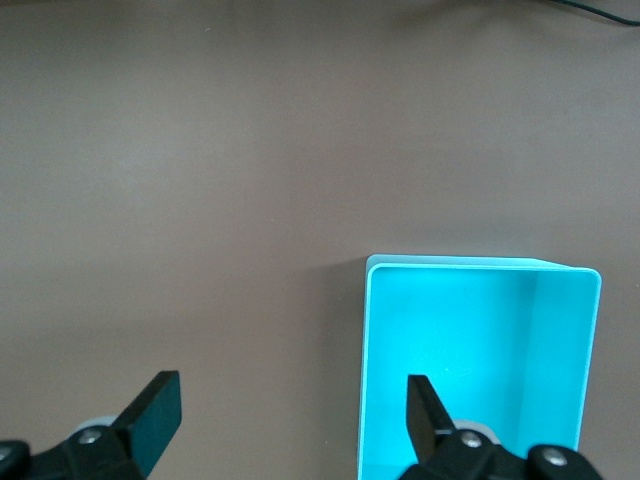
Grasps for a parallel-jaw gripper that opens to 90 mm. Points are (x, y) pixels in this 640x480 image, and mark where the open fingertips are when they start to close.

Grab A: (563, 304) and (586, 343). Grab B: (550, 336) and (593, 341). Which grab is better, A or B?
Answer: B

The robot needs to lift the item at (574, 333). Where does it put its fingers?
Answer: [[350, 312], [378, 318]]

